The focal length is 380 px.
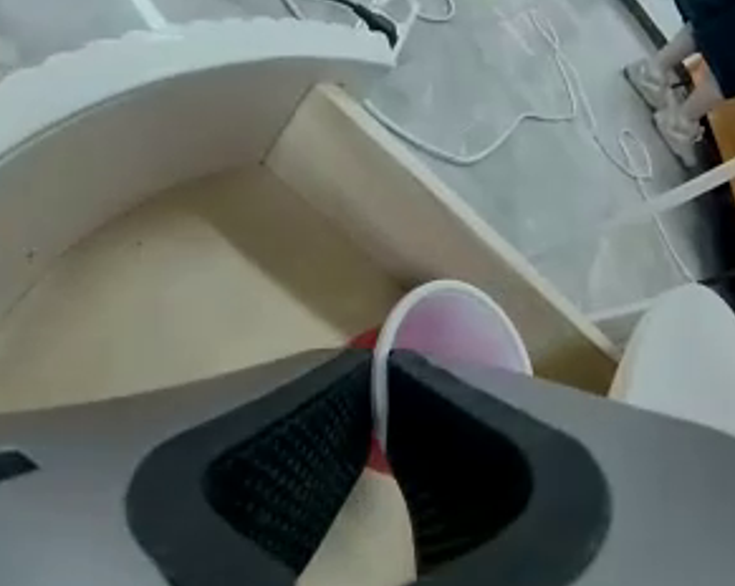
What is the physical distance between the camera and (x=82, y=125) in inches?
3.17

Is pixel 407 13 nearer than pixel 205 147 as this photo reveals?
No

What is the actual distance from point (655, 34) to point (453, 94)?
2.931 m

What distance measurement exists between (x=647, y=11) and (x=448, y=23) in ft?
9.183

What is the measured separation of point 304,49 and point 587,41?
1.280 metres

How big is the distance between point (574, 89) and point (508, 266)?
0.788 meters

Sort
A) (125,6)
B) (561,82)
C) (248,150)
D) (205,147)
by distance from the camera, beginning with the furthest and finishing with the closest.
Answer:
1. (561,82)
2. (125,6)
3. (248,150)
4. (205,147)

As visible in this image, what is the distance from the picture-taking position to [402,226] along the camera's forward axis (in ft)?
0.599

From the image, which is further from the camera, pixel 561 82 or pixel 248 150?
pixel 561 82

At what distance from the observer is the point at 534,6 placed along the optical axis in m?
0.768

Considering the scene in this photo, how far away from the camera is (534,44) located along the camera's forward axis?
0.672 m

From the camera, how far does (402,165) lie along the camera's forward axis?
6.10 inches

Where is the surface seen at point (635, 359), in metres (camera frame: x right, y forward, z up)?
(0.117, 0.158, -0.036)

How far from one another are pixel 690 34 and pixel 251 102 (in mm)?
1465

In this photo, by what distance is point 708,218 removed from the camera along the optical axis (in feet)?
3.469

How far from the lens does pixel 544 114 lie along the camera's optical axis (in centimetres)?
58.6

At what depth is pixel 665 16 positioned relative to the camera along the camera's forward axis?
183.1cm

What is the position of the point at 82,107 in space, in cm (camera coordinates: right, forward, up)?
(-7.3, 7.7, 4.1)

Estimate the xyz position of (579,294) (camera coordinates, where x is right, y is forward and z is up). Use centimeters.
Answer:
(28.8, 50.0, -1.4)

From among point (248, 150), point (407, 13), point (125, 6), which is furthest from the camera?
point (407, 13)

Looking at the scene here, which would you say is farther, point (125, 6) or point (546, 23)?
point (546, 23)

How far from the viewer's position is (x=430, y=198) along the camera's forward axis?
0.163m

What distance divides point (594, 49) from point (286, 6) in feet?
3.696
